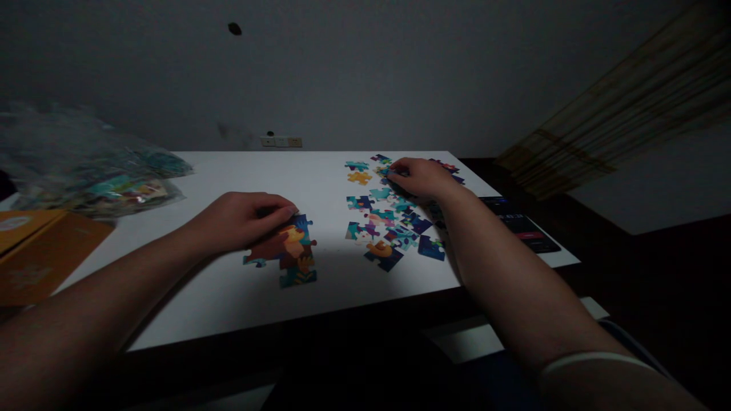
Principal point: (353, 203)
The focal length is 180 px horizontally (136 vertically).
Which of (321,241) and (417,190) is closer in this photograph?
(321,241)

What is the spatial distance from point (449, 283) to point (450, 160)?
0.43m

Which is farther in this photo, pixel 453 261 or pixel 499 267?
pixel 453 261

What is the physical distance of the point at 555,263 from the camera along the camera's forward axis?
29.2 centimetres

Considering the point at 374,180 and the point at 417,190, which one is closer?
the point at 417,190

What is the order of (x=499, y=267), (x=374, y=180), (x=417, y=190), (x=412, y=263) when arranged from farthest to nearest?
(x=374, y=180) > (x=417, y=190) > (x=412, y=263) > (x=499, y=267)

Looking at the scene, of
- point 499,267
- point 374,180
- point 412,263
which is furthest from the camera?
point 374,180

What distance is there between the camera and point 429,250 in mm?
285

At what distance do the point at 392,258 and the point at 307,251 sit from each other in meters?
0.13

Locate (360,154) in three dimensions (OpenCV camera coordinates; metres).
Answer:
(0.019, -0.180, 0.489)

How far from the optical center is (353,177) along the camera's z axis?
1.317 feet

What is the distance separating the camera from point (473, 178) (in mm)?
450

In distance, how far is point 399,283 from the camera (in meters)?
0.24

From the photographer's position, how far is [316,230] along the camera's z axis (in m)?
0.29

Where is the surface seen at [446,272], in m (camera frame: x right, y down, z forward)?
(0.138, 0.136, 0.262)

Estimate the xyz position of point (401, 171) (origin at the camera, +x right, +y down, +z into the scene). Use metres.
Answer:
(0.101, -0.089, 0.378)

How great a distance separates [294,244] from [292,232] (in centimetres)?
2.7

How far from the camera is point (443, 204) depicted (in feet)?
0.92

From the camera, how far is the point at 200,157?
39.5cm

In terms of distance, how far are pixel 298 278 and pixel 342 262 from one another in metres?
0.06

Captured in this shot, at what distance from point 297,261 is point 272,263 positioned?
34 mm

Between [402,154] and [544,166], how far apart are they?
1.71 m

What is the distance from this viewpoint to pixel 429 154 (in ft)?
1.72
